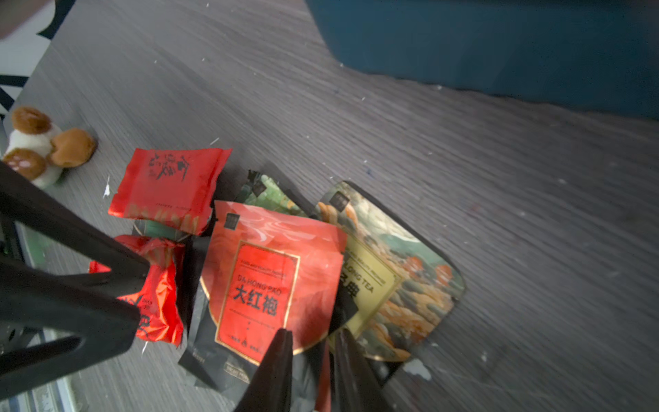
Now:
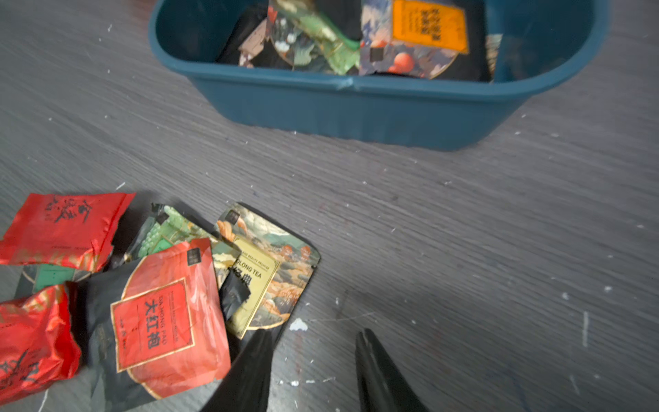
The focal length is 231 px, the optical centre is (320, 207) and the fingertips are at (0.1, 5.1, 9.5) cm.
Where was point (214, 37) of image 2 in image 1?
out of view
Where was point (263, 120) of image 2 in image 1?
[391, 67]
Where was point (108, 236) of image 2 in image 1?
[207, 196]
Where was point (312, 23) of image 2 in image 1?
out of view
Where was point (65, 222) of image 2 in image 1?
[166, 179]
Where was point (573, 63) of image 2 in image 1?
out of view
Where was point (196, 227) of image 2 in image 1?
[297, 207]
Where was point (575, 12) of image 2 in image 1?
out of view
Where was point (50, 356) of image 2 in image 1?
[158, 317]
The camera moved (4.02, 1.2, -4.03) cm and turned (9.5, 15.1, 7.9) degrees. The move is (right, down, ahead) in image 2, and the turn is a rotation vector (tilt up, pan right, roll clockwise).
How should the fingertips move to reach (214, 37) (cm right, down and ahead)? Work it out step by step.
In image 1: out of view, so can't triangulate
Depth by eye ≈ 17.5 cm
Right of the camera ≈ -8.0 cm
Down from the camera ≈ -12.0 cm
Offset = (right, down, depth) - fingertips = (-8.0, -12.0, 17.5) - (0.1, 5.1, 9.5) = (-8.1, -17.1, 8.0) cm
If I closed now, would that point be between the fingertips? no
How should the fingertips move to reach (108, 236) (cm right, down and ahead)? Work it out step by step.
In image 1: (207, 196)
Lens distortion: small, but non-square pixels can throw off triangulation
Depth by eye ≈ 15.4 cm
Right of the camera = (x - centre x) · depth / focal length = (108 - 320) · 15.4 / 231 = -14.1 cm
Down from the camera = (y - centre y) · depth / focal length = (236 - 207) · 15.4 / 231 = 1.9 cm
Offset = (right, down, depth) - fingertips = (-14.1, 1.9, 15.4) - (0.1, 5.1, 9.5) = (-14.2, -3.2, 5.9) cm
If I closed now, would that point be between the fingertips? no
